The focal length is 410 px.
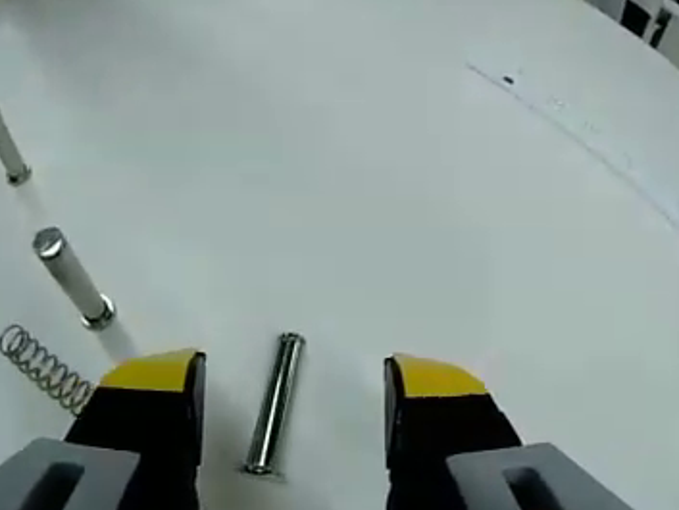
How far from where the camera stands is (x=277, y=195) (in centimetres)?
20.9

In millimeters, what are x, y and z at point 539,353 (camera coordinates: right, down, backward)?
(102, 53, -187)

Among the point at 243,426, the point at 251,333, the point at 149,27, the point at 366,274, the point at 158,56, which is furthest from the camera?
the point at 149,27

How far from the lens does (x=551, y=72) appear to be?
0.364 meters

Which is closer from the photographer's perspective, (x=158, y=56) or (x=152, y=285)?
(x=152, y=285)

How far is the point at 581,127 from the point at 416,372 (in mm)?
325

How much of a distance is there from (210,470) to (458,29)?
43.3cm

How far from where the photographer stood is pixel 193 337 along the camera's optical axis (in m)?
0.160

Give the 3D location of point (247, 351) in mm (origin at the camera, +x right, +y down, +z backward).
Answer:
(-37, 41, -163)

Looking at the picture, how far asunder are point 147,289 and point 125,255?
2.2 centimetres

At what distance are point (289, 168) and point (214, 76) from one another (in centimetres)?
10.1

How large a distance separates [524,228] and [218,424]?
19.6 cm

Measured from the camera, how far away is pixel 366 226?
8.23 inches

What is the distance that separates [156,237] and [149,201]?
0.024 m

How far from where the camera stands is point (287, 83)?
0.263 metres

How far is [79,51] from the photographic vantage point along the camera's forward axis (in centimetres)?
24.8

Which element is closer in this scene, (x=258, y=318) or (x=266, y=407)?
(x=266, y=407)

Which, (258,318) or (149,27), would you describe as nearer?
(258,318)

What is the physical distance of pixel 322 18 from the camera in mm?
328

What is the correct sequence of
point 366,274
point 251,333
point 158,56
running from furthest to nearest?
point 158,56
point 366,274
point 251,333

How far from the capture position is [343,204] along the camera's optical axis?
0.701 ft

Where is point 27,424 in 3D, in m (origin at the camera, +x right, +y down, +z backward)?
(-0.121, 0.078, -0.121)

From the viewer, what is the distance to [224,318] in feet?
0.551
